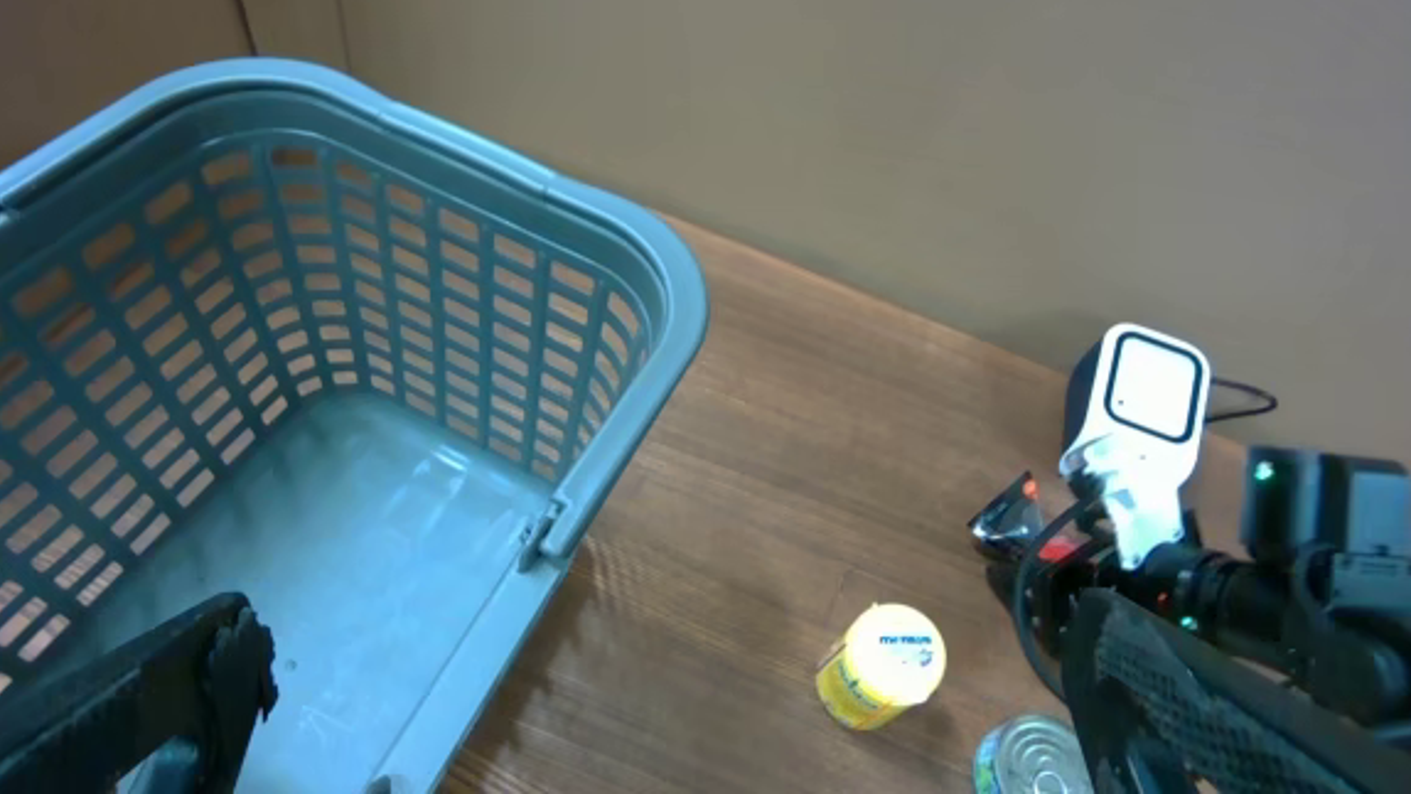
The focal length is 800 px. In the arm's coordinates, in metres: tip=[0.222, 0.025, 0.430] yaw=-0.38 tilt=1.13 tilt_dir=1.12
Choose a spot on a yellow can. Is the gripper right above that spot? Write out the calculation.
Yellow can: pixel (881, 669)
Going straight down, the gripper lands: below the picture
Gap right in the picture ~ 0.178 m
Gap up in the picture ~ 0.110 m
Picture right, in the arm's axes = (cos(yaw), sin(yaw)) = (cos(-0.38), sin(-0.38)) = (0.929, -0.371)
Picture up, in the arm's axes = (-sin(yaw), cos(yaw)) = (0.371, 0.929)
Move = gap right * picture right + gap up * picture up = 0.178 * (0.929, -0.371) + 0.110 * (0.371, 0.929) = (0.206, 0.036) m
New position = tip + move = (0.222, 0.025) + (0.206, 0.036) = (0.428, 0.061) m
Length of the move = sqrt(0.206**2 + 0.036**2) = 0.209 m
Lined up (within 0.02 m)? 0.209 >= 0.02, so no
